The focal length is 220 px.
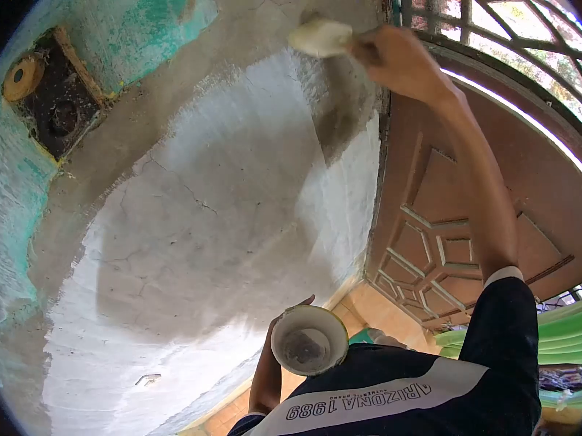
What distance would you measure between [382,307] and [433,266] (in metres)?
1.107

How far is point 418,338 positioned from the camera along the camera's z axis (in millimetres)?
1567

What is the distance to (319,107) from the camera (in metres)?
0.395

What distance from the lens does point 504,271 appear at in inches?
7.30

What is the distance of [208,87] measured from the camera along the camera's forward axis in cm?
23.7

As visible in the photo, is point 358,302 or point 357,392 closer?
point 357,392

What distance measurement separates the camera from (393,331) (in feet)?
5.514

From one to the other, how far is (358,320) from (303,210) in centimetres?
157.8

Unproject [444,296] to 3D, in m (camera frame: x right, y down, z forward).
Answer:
(0.883, 0.450, 1.013)

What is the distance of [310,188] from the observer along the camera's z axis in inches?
21.12

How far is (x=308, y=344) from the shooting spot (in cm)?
56.7

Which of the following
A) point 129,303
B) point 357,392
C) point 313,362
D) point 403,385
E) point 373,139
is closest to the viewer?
point 403,385

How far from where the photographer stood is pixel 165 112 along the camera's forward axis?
0.216 metres

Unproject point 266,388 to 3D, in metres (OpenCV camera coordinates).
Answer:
(-0.061, 0.392, 0.402)

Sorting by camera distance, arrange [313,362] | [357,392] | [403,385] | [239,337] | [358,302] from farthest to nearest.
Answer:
[358,302] → [239,337] → [313,362] → [357,392] → [403,385]

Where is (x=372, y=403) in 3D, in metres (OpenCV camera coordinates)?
(0.097, 0.225, 0.188)

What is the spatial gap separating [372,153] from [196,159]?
55.8 centimetres

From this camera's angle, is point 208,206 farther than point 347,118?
No

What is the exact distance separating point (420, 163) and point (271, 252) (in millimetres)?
510

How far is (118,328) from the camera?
0.298 meters

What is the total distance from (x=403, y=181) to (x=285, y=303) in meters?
0.657

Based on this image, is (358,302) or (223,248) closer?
(223,248)

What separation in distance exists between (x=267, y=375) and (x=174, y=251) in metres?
0.355
